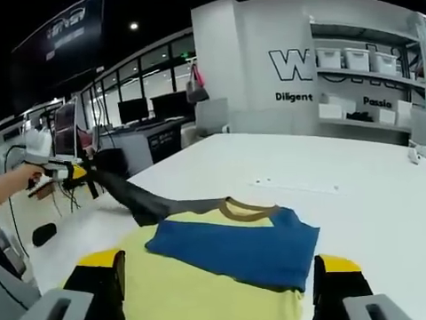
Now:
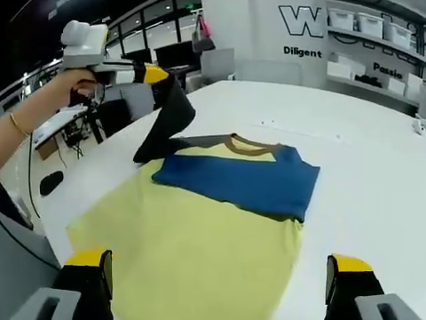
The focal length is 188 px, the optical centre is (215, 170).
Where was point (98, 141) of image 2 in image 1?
[93, 195]
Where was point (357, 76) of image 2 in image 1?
[348, 115]
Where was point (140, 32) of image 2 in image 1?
[137, 80]
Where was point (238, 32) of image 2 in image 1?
[230, 81]
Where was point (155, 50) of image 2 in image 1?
[151, 99]
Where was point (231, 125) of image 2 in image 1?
[225, 186]
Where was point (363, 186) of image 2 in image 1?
[365, 239]
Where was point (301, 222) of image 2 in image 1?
[301, 292]
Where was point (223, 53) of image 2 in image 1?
[216, 104]
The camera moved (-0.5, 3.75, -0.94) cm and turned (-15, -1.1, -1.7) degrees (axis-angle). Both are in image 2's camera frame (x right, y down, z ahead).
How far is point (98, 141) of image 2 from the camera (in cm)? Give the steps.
Match in image 1: (93, 195)
Lens distortion: too large to triangulate
Estimated depth ≈ 80.6 cm
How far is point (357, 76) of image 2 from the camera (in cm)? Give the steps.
Match in image 1: (348, 115)
Lens distortion: too large to triangulate
Estimated depth ≈ 141.7 cm
